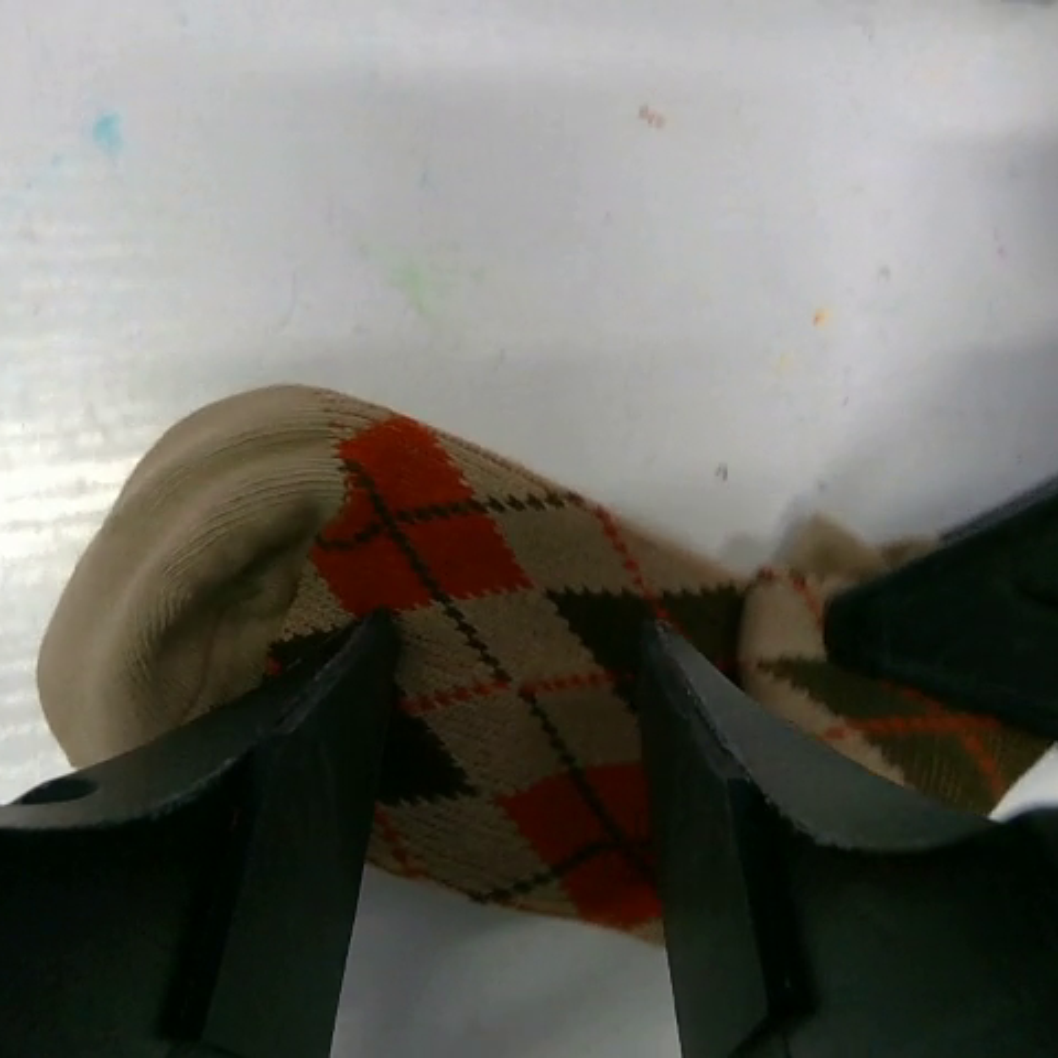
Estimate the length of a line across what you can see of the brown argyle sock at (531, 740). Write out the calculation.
Physical size ≈ 7.5 cm
Opposite edges: (489, 903), (593, 504)
Apparent size = √((593 - 489)² + (903 - 504)²) = 412 px
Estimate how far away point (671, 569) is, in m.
0.17
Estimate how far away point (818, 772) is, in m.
0.08
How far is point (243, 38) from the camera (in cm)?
15.4
